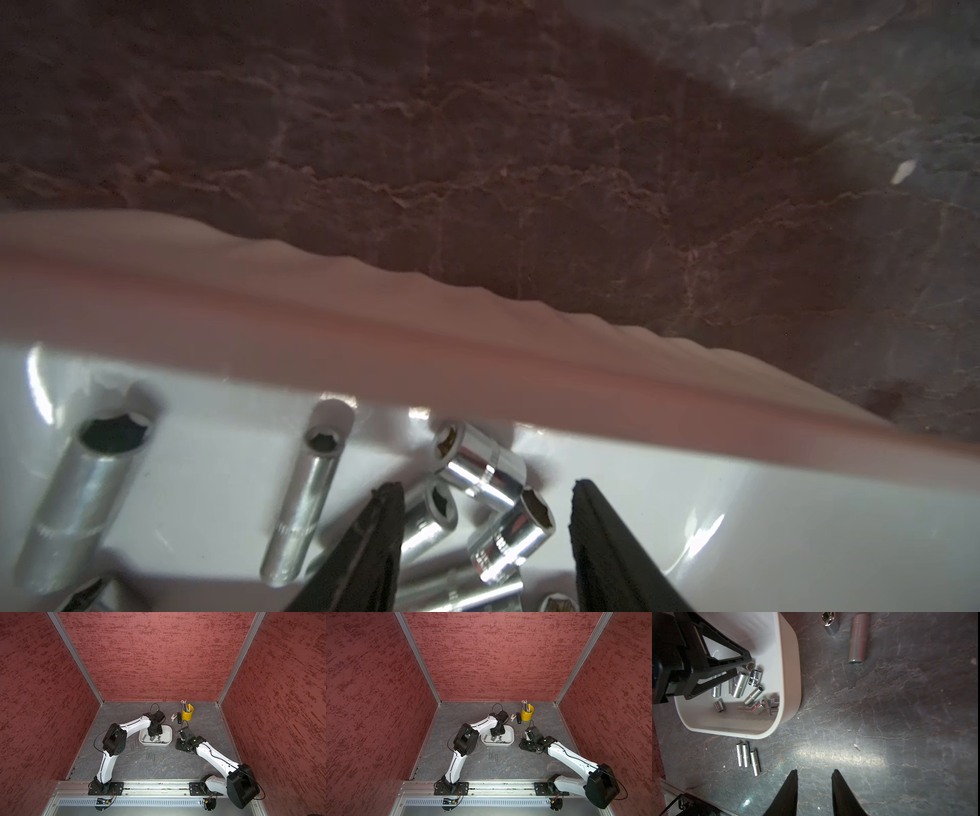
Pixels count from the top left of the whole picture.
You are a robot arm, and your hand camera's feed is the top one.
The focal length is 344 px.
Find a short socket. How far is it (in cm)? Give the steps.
Location: (512, 534)
Endpoints: (474, 568), (546, 506)
Apparent size = √((546 - 474)² + (568 - 506)²) = 95 px
Real size ≈ 3.0 cm
Distance from the camera = focal length · real size / apparent size = 344 · 3.0 / 95 = 10.9 cm
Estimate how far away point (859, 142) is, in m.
0.10
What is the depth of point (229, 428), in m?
0.10
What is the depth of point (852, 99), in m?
0.09
